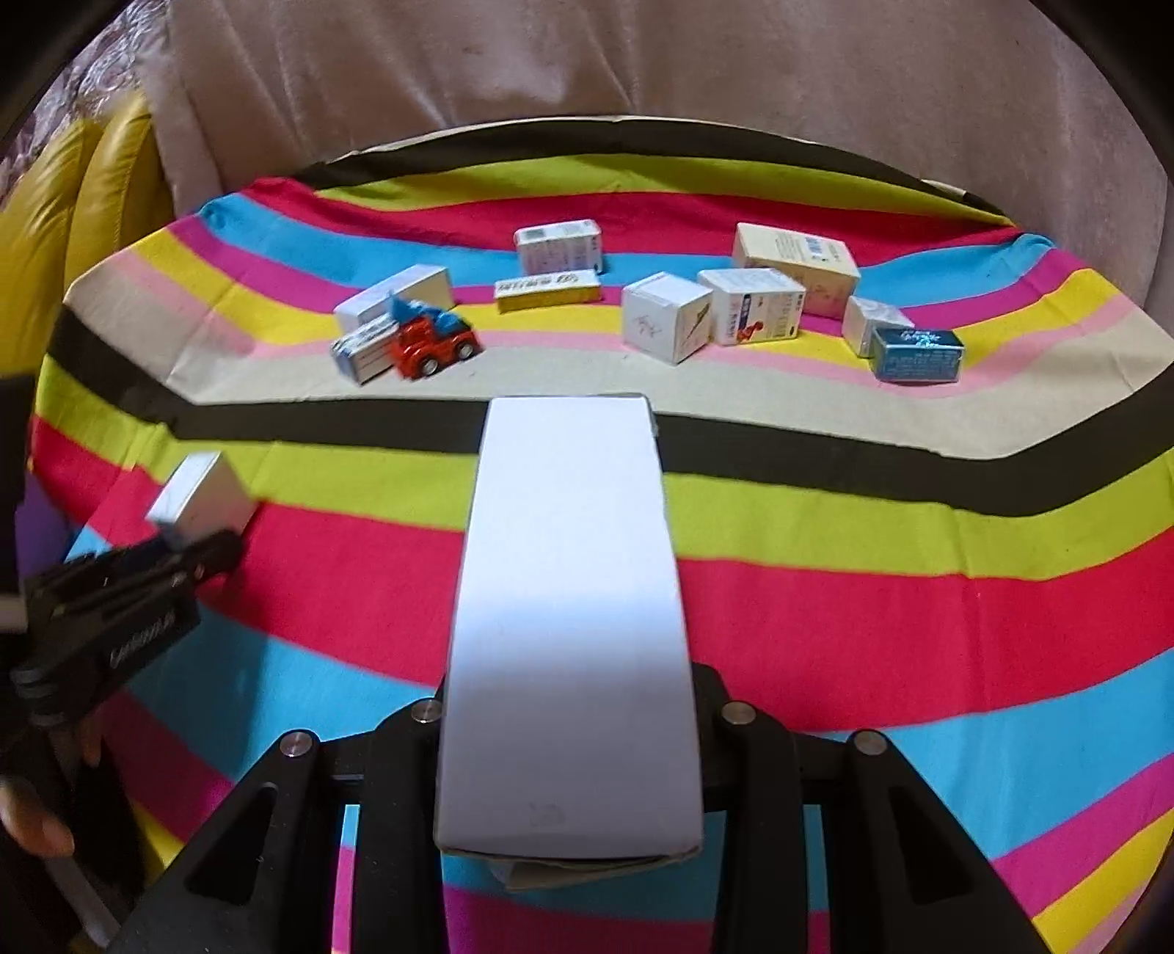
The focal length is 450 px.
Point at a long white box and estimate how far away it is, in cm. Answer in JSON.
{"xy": [569, 587], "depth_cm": 7.6}
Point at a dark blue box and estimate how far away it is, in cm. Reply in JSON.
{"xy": [916, 354], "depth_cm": 22.8}
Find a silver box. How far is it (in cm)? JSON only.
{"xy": [197, 495], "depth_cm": 15.2}
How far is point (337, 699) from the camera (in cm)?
13.6
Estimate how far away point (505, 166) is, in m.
0.34
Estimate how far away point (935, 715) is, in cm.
11.6
